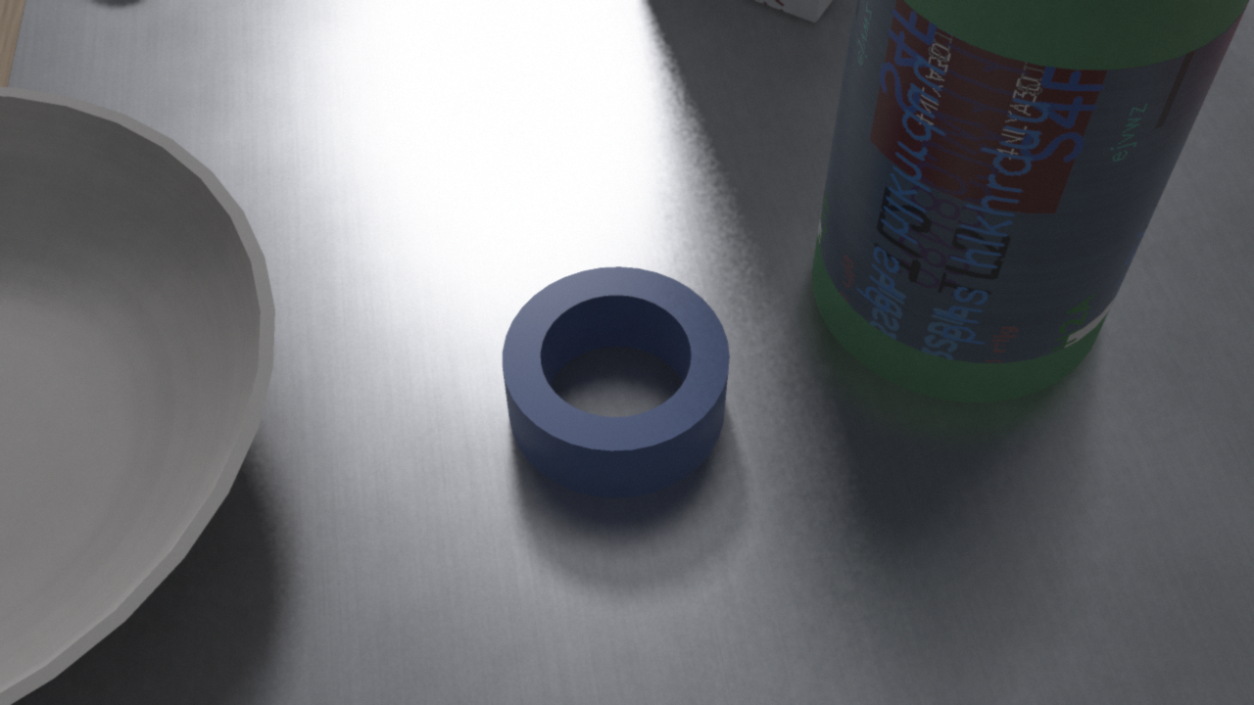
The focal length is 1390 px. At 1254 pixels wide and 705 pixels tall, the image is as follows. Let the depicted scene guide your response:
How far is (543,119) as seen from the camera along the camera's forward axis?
1.191 ft

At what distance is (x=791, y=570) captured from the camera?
0.286 meters

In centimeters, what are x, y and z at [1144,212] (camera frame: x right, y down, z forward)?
(10.1, -2.7, 27.3)

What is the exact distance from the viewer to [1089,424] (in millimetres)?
307

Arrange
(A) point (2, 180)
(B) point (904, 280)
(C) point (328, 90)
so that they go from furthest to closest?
(C) point (328, 90)
(A) point (2, 180)
(B) point (904, 280)

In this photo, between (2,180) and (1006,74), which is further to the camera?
(2,180)

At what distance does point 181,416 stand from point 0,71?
0.140 m

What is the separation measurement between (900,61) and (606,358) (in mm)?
102

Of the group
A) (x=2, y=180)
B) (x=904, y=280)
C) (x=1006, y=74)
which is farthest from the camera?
(x=2, y=180)

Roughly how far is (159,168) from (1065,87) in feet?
0.643

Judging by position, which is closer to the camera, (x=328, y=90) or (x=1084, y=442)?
(x=1084, y=442)

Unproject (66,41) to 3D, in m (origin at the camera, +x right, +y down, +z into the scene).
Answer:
(-0.154, -0.085, 0.382)

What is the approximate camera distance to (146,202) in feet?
1.040

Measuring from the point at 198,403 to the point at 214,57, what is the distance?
0.412 ft

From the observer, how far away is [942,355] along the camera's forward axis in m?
0.298

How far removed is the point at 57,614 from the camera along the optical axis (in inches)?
10.56

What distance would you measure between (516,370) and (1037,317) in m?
0.108

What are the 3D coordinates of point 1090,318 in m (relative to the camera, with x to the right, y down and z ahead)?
(0.099, -0.007, 0.297)

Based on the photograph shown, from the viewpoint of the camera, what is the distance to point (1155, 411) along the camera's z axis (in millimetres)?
309

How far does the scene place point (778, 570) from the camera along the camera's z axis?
11.26 inches

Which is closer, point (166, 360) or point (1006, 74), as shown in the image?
point (1006, 74)

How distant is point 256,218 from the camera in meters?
0.343
